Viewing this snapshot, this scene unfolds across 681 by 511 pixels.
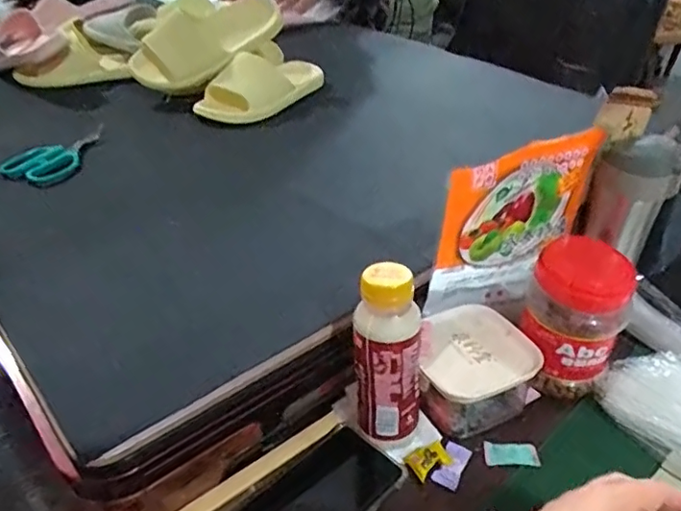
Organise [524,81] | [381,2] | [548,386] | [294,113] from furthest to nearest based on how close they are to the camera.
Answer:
[381,2], [524,81], [294,113], [548,386]

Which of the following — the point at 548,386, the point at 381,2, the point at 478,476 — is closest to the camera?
the point at 478,476

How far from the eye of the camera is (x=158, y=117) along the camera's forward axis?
2.871ft

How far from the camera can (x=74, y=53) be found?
960 millimetres

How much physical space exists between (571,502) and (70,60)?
0.951 meters

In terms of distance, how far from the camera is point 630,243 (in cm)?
56.8

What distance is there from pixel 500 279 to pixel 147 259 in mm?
609

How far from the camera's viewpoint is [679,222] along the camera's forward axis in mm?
718

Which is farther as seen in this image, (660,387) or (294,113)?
(294,113)

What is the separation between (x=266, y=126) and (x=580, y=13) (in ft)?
2.847

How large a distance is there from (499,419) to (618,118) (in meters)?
0.322

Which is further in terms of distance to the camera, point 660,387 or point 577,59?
point 577,59

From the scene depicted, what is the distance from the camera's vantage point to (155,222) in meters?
0.944

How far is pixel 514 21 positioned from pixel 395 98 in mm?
551

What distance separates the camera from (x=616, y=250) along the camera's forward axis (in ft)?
1.875

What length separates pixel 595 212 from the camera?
1.875 ft

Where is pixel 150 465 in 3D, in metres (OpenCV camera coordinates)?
(-0.140, 0.155, 0.415)

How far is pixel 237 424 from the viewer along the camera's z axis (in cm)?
45.6

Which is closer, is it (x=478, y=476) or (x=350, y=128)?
(x=478, y=476)

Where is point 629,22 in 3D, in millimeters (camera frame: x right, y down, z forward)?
(662, -534, 1289)

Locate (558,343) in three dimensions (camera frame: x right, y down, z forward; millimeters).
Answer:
(204, 82, 528)

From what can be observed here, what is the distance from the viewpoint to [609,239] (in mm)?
567

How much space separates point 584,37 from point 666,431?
1.107 m
